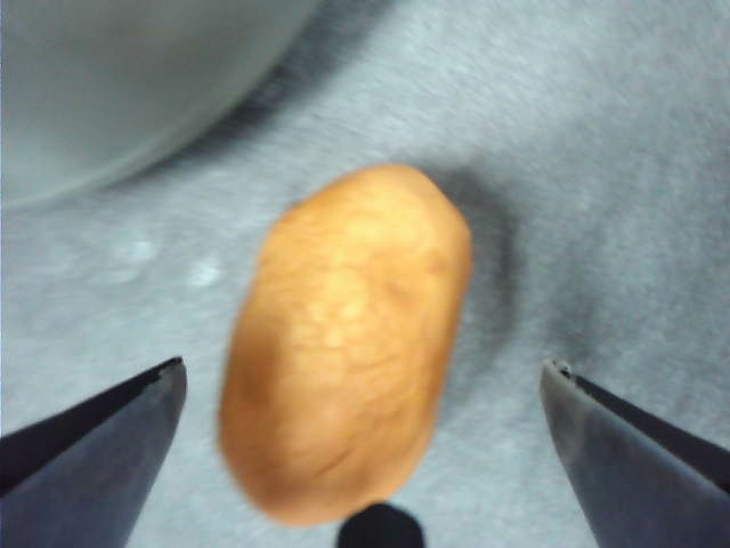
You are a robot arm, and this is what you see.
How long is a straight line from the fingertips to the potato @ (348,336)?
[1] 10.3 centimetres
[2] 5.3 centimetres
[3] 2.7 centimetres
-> [3] 2.7 centimetres
